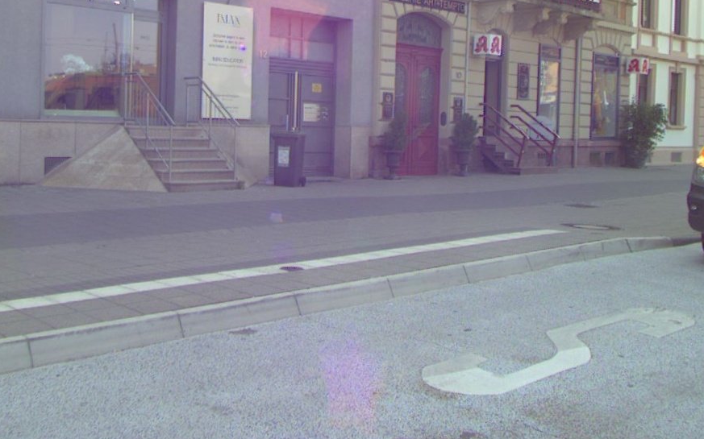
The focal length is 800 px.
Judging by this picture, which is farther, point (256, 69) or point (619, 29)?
point (619, 29)

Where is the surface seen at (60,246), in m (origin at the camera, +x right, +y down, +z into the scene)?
(-2.84, 0.27, 7.62)

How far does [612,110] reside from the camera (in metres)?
27.7

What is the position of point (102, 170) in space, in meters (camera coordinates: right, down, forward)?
(-4.20, -0.77, 13.06)

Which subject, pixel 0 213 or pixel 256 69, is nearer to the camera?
pixel 0 213

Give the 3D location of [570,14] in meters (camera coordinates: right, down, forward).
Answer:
(6.52, -5.98, 24.57)

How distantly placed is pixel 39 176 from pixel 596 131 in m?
18.7

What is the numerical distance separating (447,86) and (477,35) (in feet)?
5.45

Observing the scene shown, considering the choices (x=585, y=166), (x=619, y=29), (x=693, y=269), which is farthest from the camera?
(x=619, y=29)

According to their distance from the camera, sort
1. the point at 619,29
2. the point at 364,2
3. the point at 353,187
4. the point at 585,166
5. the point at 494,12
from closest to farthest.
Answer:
the point at 353,187, the point at 364,2, the point at 494,12, the point at 585,166, the point at 619,29

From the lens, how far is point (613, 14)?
26497mm

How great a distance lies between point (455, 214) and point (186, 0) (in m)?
7.02

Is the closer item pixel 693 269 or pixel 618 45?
pixel 693 269

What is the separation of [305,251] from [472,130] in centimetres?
1391

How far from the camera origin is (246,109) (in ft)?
52.7

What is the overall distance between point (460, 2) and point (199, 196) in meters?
10.9

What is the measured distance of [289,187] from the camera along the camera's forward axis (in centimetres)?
1453

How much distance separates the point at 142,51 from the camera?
62.6ft

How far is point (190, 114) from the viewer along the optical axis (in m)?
15.1

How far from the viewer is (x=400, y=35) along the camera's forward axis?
64.2ft

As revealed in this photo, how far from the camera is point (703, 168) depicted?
9147 mm

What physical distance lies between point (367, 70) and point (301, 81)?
171 centimetres

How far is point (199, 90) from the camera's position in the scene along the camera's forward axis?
49.8 ft
